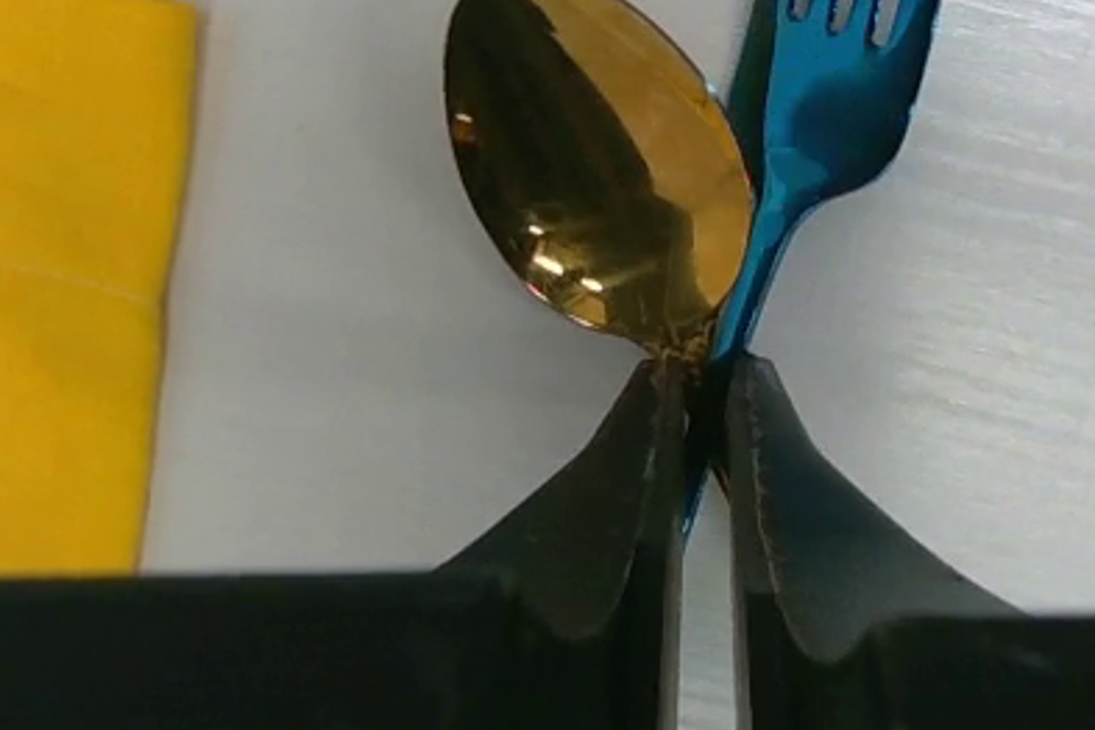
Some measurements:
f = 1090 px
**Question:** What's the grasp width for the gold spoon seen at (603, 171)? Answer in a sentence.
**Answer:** The width of the gold spoon seen at (603, 171) is 0.033 m.

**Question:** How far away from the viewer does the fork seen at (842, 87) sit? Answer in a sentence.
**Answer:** The distance between the lens and the fork seen at (842, 87) is 0.136 m.

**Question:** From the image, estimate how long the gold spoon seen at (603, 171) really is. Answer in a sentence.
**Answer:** A ruler laid along the gold spoon seen at (603, 171) would read about 0.048 m.

